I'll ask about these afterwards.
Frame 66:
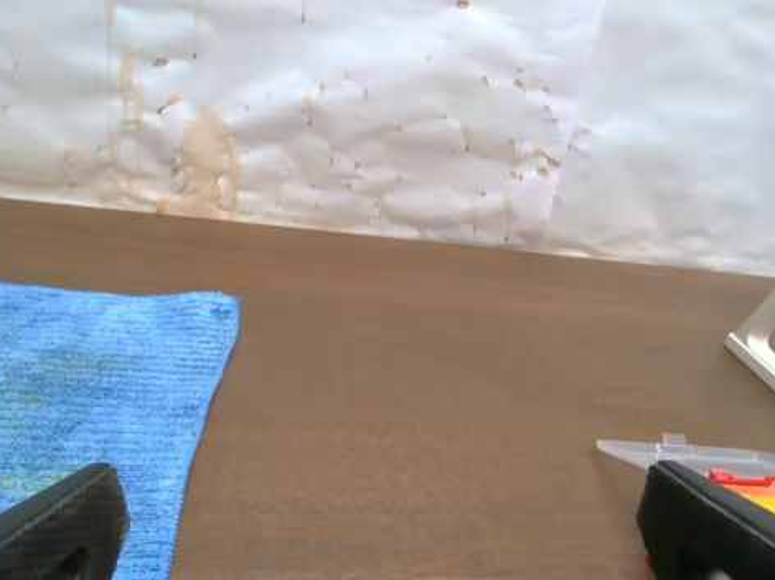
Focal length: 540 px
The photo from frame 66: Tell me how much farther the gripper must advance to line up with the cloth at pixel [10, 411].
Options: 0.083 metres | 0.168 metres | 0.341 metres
0.168 metres
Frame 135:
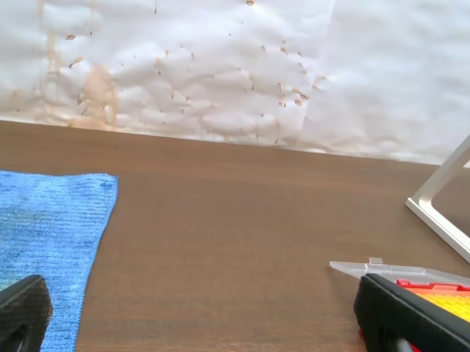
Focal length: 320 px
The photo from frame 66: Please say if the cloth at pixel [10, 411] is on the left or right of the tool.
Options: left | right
left
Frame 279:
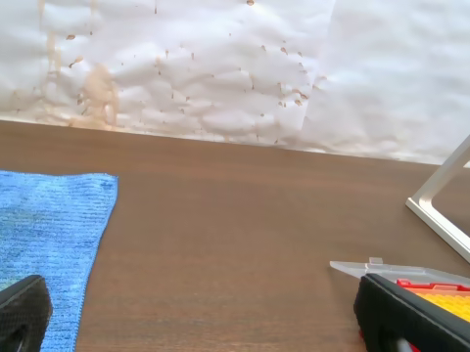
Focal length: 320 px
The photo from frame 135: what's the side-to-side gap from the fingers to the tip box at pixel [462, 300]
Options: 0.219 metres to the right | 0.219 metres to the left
0.219 metres to the right
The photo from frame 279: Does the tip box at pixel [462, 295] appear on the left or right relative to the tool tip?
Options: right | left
right
